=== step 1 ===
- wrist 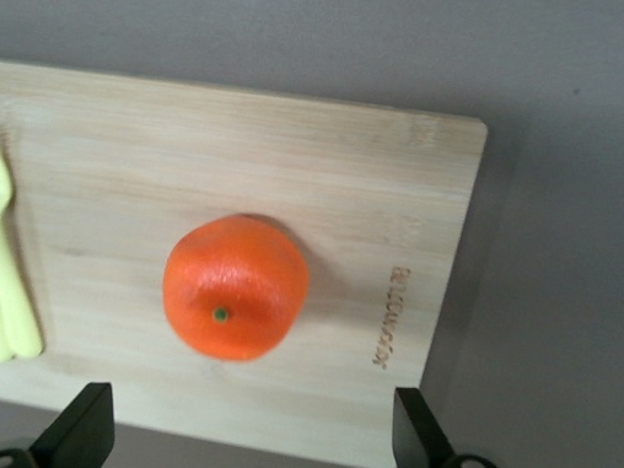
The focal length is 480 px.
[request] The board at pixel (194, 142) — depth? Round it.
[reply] 10 inches
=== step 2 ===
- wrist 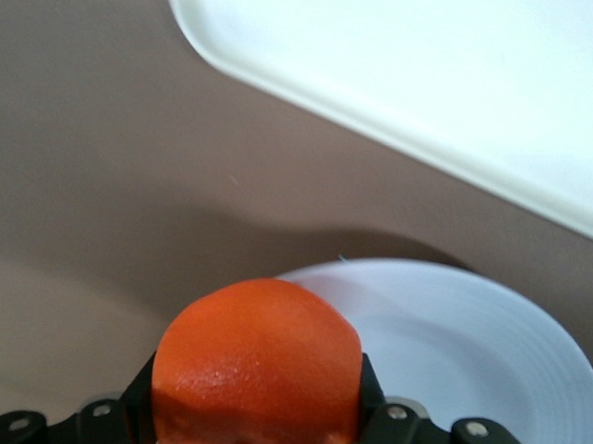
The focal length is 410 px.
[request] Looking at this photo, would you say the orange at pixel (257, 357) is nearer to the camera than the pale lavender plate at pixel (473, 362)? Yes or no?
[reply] yes
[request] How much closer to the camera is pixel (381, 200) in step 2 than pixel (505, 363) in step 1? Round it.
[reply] 4 inches
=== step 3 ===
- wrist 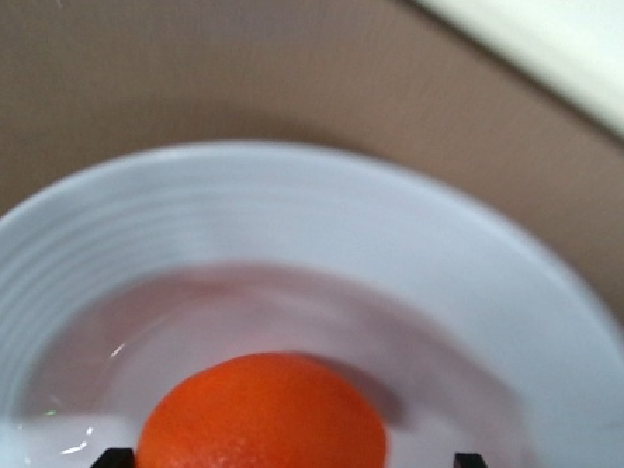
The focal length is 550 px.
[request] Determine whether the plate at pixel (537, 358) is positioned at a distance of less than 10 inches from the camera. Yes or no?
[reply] yes
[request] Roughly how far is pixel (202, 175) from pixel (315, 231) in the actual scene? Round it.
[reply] 1 inch
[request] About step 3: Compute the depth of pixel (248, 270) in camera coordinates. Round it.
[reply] 6 inches
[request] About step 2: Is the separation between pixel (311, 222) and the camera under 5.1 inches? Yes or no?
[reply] no
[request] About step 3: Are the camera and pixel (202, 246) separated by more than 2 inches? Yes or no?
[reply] yes
